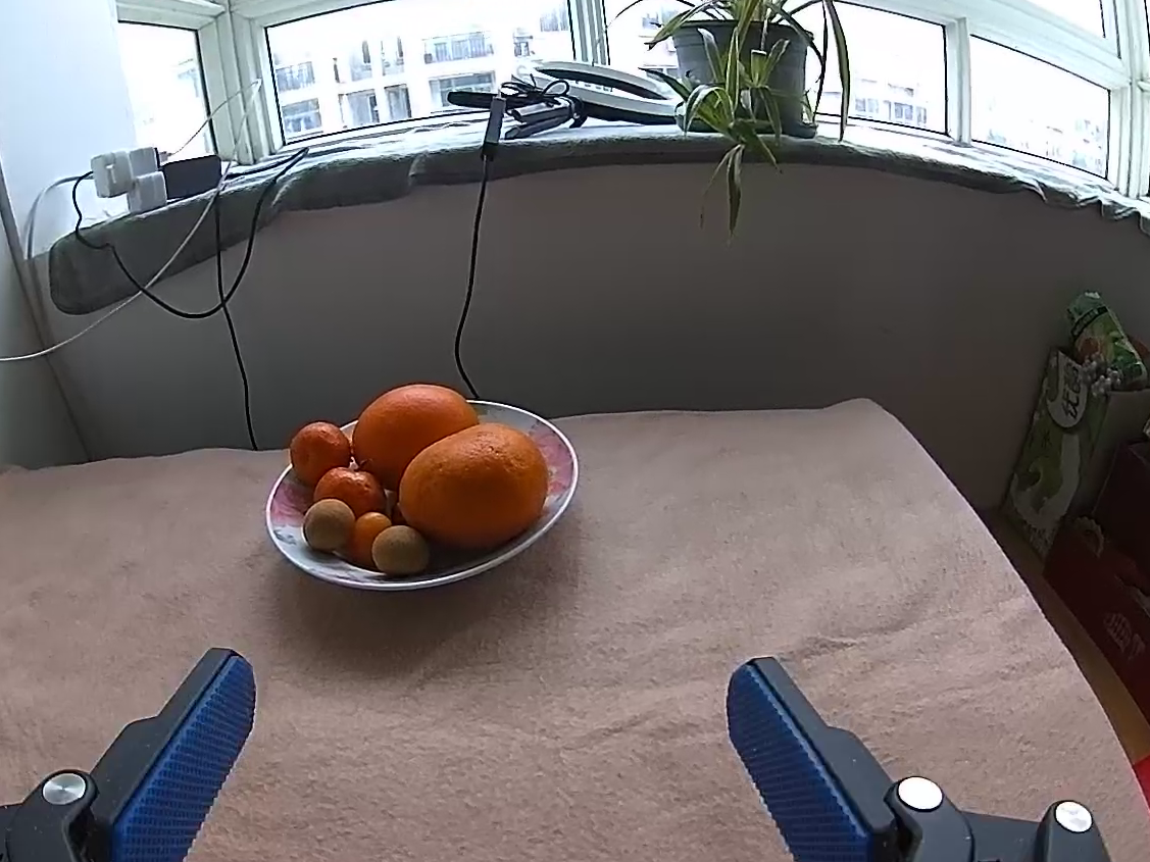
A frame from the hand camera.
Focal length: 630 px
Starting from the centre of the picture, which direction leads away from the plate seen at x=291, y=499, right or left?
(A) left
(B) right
(B) right
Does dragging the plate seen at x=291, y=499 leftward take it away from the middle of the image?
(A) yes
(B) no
(A) yes
